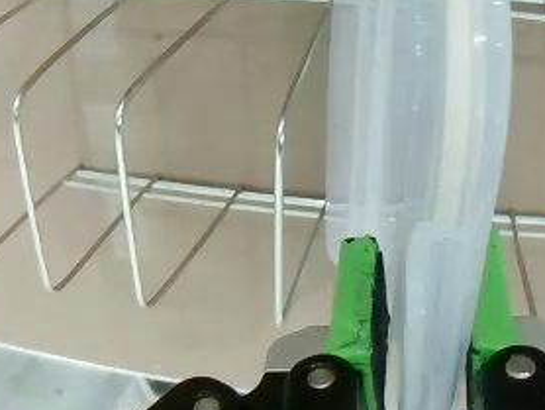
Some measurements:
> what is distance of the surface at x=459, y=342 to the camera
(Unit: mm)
Depth: 115 mm.
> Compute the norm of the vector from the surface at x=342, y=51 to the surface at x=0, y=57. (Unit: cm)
15.2 cm
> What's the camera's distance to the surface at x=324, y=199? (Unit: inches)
Around 11.5 in.
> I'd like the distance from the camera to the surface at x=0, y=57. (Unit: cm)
29.7 cm, roughly.
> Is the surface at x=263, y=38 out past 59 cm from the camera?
No
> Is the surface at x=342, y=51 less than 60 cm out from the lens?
Yes
